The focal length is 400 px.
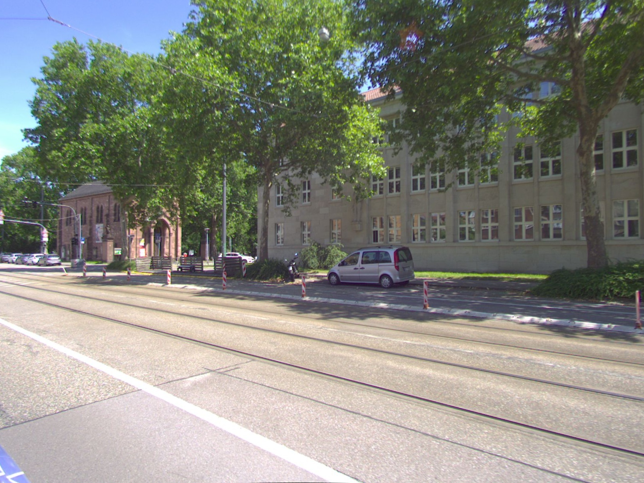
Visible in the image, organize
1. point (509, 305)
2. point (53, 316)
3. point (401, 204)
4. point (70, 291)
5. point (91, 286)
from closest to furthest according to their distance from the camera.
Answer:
1. point (53, 316)
2. point (509, 305)
3. point (70, 291)
4. point (91, 286)
5. point (401, 204)

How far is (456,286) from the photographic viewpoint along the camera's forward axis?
1770 centimetres

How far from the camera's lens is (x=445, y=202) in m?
26.9

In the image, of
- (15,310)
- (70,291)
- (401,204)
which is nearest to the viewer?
(15,310)

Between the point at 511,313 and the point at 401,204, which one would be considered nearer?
the point at 511,313

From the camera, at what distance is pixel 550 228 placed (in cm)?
2847

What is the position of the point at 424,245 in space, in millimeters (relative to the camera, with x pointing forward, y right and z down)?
(27521, 6880, 275)

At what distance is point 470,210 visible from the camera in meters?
26.1

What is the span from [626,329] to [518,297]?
6.94 metres

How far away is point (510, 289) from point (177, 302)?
41.0 feet

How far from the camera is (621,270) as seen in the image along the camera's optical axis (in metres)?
13.1

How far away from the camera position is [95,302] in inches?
480

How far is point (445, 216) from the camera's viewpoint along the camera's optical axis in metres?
27.0

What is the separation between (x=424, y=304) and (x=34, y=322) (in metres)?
9.94

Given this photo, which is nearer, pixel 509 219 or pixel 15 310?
pixel 15 310

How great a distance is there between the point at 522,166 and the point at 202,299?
20.4m

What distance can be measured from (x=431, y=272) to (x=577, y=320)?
55.0ft

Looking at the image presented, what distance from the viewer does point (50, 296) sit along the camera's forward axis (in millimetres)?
13970

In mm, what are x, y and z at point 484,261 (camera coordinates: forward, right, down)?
(25094, 9925, 1162)

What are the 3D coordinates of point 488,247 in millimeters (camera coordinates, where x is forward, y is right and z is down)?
(24978, 10076, 353)

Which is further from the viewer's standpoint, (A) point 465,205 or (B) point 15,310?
(A) point 465,205

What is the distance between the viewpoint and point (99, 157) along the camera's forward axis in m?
30.8

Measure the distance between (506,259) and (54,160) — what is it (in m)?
33.5
